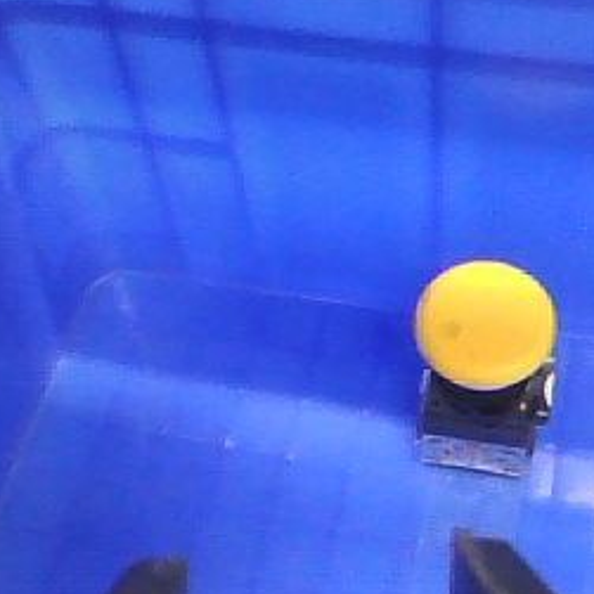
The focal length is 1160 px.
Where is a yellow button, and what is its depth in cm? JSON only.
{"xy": [483, 320], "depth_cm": 30.9}
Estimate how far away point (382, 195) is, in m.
0.350
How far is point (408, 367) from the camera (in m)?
0.389
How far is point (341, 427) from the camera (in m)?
0.380
